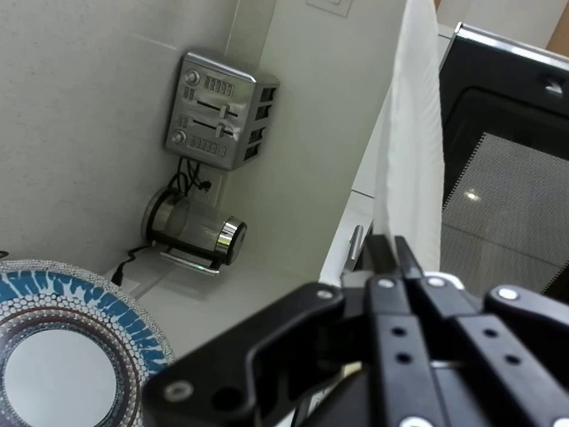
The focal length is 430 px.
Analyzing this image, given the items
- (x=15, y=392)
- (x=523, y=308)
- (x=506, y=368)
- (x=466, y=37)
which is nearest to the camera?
(x=506, y=368)

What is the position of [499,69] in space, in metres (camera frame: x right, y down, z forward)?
(0.170, -0.114, 0.337)

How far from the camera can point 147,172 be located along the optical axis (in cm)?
109.7

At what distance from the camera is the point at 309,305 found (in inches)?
4.47

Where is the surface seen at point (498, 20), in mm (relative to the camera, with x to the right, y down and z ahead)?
(523, -472, 1044)

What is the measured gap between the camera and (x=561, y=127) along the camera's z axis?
0.345 m

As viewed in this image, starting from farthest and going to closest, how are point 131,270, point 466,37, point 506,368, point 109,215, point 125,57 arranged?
1. point 131,270
2. point 109,215
3. point 125,57
4. point 466,37
5. point 506,368

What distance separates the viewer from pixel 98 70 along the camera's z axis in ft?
2.552

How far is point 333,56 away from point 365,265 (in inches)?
45.84

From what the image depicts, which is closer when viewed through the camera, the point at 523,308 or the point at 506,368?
the point at 506,368

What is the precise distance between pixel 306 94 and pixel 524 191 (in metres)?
0.931

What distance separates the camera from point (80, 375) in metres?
0.703

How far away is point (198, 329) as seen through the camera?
1.060 meters

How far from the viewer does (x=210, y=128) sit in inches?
41.50

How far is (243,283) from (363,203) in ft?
1.591

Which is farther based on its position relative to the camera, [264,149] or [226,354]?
[264,149]

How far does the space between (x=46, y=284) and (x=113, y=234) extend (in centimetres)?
30.0

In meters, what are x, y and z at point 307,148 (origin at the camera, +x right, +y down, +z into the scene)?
(0.069, -0.195, 1.302)

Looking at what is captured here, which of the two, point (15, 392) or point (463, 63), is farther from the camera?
point (15, 392)

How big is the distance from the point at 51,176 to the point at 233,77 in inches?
17.67

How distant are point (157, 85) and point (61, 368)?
2.008 ft

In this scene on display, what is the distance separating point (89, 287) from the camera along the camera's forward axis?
818 millimetres

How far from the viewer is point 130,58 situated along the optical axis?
0.856m
